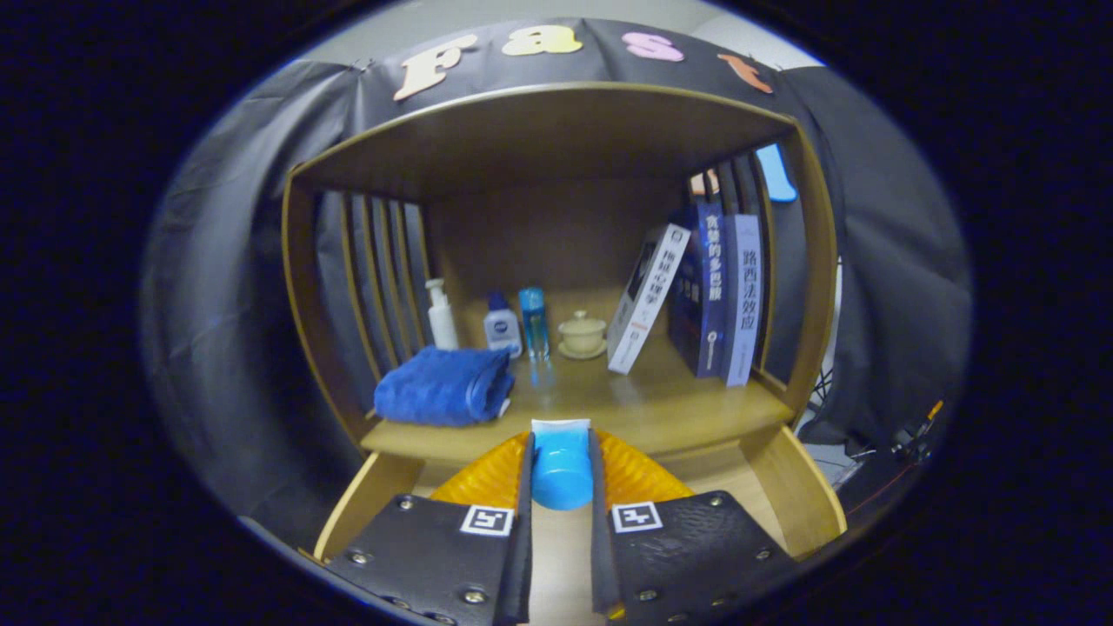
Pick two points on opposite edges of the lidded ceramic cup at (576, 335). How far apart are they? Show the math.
Actual size ≈ 7.2 cm
Opposite edges: (560, 335), (604, 335)
Size in pixels = 604 − 560 = 44 px
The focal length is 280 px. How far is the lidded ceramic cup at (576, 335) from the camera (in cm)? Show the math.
Distance from the camera = focal length × actual size / size in pixels = 280 × 7.2 / 44 = 45.8 cm
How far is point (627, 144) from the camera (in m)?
0.291
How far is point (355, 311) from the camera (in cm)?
29.9
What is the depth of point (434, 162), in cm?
27.4
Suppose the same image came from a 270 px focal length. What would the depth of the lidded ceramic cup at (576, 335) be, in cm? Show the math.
Distance from the camera = focal length × actual size / size in pixels = 270 × 7.2 / 44 = 44.2 cm
